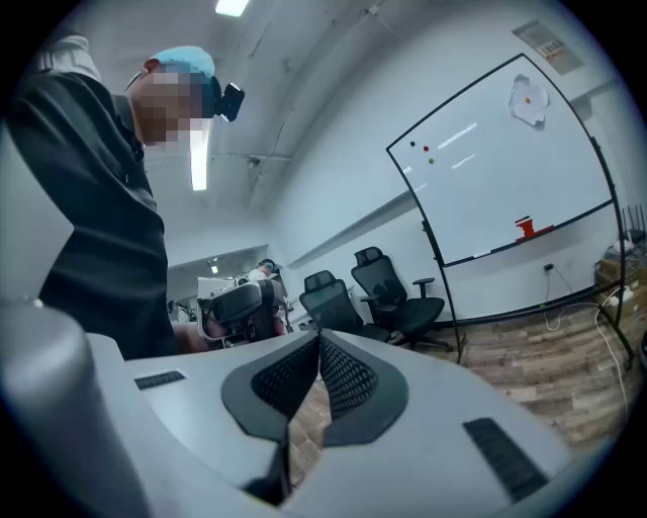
(1) Which is nearer in depth, point 255,227 or point 300,144?
Solution: point 300,144
(2) I'd like the distance from the camera to point 320,124.
Solution: 1.66m
(3) distance camera point 252,327
Solution: 0.14m
(4) Point 383,214 or point 424,154, farther from camera?
Solution: point 383,214
(5) Quick one: depth of point 315,276?
Solution: 1.59m
